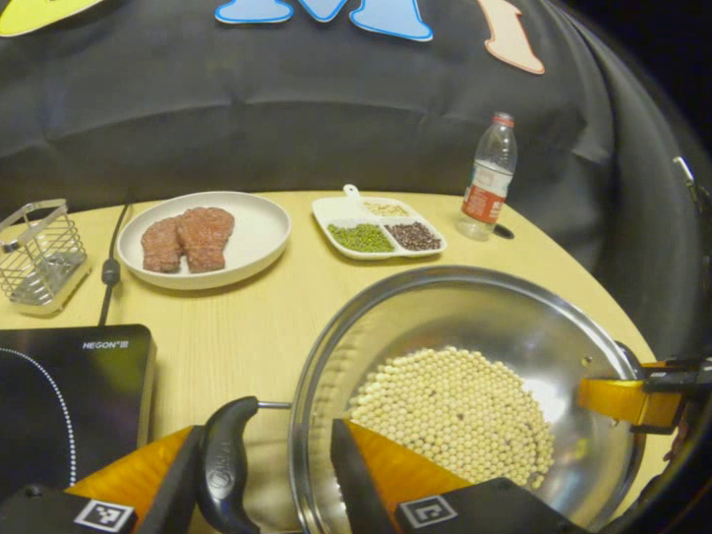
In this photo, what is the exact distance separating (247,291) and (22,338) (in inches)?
9.01

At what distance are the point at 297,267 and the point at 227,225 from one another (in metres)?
0.122

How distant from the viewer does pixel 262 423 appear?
194 mm

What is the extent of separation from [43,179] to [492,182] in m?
0.736

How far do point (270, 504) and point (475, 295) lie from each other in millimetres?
235

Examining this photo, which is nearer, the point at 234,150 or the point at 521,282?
the point at 521,282

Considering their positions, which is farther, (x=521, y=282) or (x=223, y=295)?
(x=223, y=295)

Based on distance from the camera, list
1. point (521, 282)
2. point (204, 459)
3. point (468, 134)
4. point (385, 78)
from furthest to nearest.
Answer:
point (468, 134)
point (385, 78)
point (521, 282)
point (204, 459)

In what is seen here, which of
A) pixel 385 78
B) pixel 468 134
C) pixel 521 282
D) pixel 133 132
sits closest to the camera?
pixel 521 282

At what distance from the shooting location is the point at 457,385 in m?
0.234

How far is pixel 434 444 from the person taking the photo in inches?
7.48

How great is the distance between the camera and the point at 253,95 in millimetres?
401

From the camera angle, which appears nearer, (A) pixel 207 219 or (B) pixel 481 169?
(A) pixel 207 219

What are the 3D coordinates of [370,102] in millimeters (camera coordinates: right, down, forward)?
(46, -311, 468)

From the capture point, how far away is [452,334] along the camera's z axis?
0.860ft

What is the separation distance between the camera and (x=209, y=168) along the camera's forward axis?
0.458m

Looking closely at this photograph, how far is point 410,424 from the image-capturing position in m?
0.200

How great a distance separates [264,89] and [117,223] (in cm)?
32.8

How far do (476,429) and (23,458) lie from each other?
1.027ft

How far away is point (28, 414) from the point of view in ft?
0.290

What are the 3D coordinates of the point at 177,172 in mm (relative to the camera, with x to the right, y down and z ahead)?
(-282, -188, 439)

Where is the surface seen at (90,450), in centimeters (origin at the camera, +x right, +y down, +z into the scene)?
(-13.1, 11.2, 9.3)

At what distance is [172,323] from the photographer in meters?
0.257
